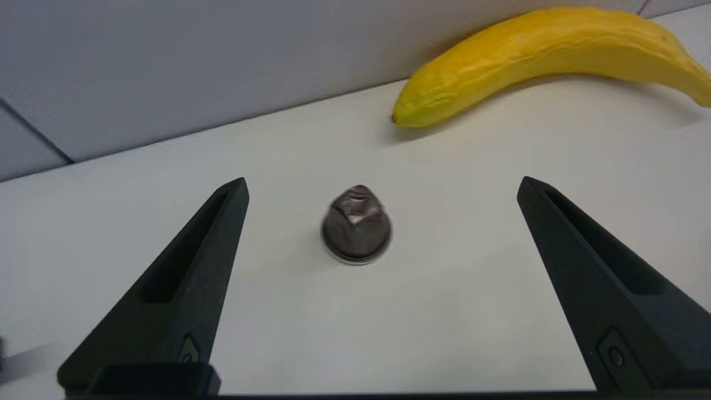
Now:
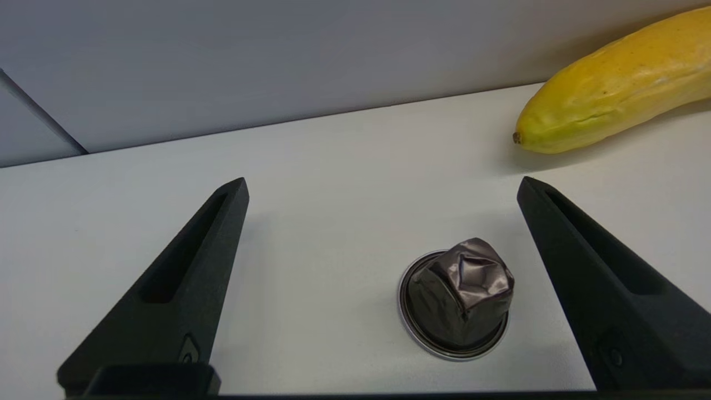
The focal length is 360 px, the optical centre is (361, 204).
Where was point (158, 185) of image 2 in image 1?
[137, 180]
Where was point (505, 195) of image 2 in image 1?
[393, 159]
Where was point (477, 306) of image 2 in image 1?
[361, 224]
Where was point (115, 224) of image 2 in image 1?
[109, 213]
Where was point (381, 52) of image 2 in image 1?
[295, 65]
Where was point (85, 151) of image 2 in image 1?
[71, 160]
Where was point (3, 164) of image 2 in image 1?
[2, 178]
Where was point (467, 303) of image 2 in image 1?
[354, 222]
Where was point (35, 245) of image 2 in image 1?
[49, 235]
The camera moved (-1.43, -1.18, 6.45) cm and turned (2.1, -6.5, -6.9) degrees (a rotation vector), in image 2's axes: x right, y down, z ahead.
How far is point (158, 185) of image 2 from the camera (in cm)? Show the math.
In image 1: (137, 180)
Lens distortion: small
Corrected for the turn = (137, 180) rotated by (-2.1, 6.5, 6.9) degrees = (194, 172)
Parallax in x = 194 - 158 = 36 px
Pixels from centre = 194 - 361 = -167 px
Depth = (focal length * move right - pixels from centre * move ahead) / parallax = (360 * (-1.43) - (-167) * 6.45) / 36 = (-514.8 - (-1077.15)) / 36 = 562.35 / 36 = 15.6 cm
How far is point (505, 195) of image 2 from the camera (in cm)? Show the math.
In image 1: (393, 159)
Lens distortion: small
Corrected for the turn = (393, 159) rotated by (-2.1, 6.5, 6.9) degrees = (439, 178)
Parallax in x = 439 - 505 = -66 px
Pixels from centre = 439 - 361 = 78 px
Depth = (focal length * move right - pixels from centre * move ahead) / parallax = (360 * (-1.43) - 78 * 6.45) / (-66) = (-514.8 - 503.1) / (-66) = -1017.9 / (-66) = 15.4 cm
